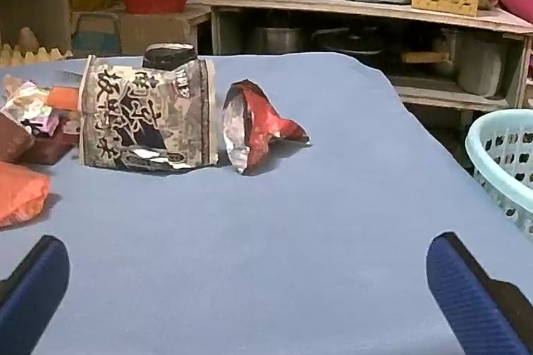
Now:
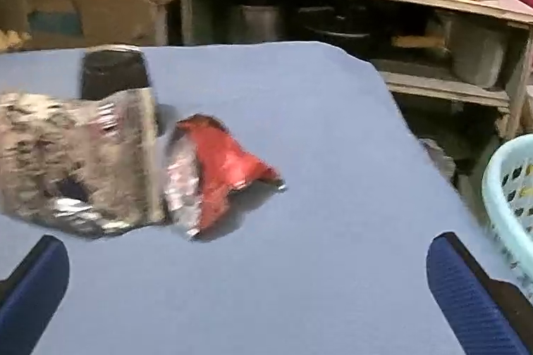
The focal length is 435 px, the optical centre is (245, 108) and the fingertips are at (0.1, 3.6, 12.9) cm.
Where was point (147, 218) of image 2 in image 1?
[207, 159]
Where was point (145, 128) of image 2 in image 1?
[209, 88]
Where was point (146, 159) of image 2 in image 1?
[209, 112]
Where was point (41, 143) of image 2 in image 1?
[128, 99]
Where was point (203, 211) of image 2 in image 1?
[250, 152]
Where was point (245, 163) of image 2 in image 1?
[280, 122]
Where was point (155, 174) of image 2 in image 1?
[215, 124]
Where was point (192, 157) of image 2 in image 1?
[243, 112]
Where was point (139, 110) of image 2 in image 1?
[204, 74]
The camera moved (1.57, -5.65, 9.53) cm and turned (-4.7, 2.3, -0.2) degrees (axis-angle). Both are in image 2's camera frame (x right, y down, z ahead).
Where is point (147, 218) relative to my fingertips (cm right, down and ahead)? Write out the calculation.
Same point in image 1: (207, 159)
Lens distortion: small
With the camera's turn undone = (207, 159) rotated by (4.7, -2.3, 0.2) degrees = (189, 123)
Disparity in y = 123 - 218 = -95 px
Pixels from centre = 123 - 108 = 15 px
Depth = (focal length * move down - pixels from centre * move ahead) / disparity = (435 * (-5.65) - 15 * 9.53) / (-95) = (-2457.75 - 142.95) / (-95) = -2600.7 / (-95) = 27.4 cm
Right of the camera: about -6.4 cm
Down from the camera: about 7.2 cm
From the fingertips = (right, down, depth) - fingertips = (-6.4, 7.2, 27.4) - (0.1, 3.6, 12.9) = (-6.5, 3.6, 14.5) cm
Between the fingers? no
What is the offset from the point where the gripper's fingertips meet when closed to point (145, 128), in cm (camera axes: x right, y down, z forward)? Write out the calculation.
Same point in image 1: (209, 88)
Lens distortion: small
With the camera's turn undone = (209, 88) rotated by (4.7, -2.3, 0.2) degrees = (191, 52)
Disparity in y = 52 - 128 = -76 px
Pixels from centre = 52 - 108 = -56 px
Depth = (focal length * move down - pixels from centre * move ahead) / disparity = (435 * (-5.65) - (-56) * 9.53) / (-76) = (-2457.75 - (-533.68)) / (-76) = -1924.07 / (-76) = 25.3 cm
Right of the camera = (x - centre x) * depth / focal length = (145 - 245) * 25.3 / 435 = -5.8 cm
Down from the camera = (y - centre y) * depth / focal length = (128 - 108) * 25.3 / 435 = 1.2 cm
From the fingertips = (right, down, depth) - fingertips = (-5.8, 1.2, 25.3) - (0.1, 3.6, 12.9) = (-5.9, -2.4, 12.4) cm
Between the fingers? no
